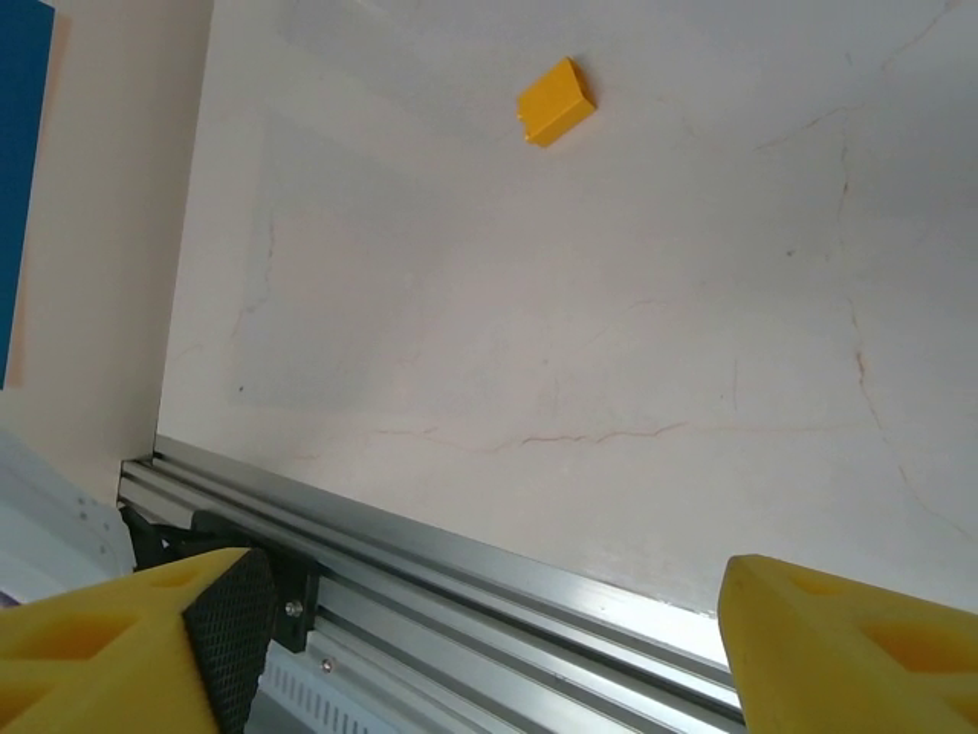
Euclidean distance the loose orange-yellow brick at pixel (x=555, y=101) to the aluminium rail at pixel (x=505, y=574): 271 mm
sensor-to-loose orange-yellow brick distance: 337 mm
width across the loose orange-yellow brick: 42 mm
